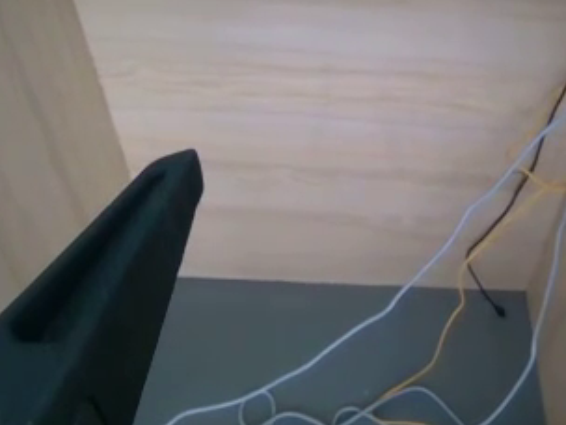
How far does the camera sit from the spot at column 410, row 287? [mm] It's about 1209mm away.
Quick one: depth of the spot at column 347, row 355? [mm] Its depth is about 1144mm.
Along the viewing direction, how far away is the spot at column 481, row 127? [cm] Around 91.7cm.
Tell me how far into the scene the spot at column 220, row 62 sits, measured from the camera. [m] The spot at column 220, row 62 sits about 0.904m away.
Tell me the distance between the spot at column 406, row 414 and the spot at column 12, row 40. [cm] Close to 80.3cm.
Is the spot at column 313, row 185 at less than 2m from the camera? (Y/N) Y
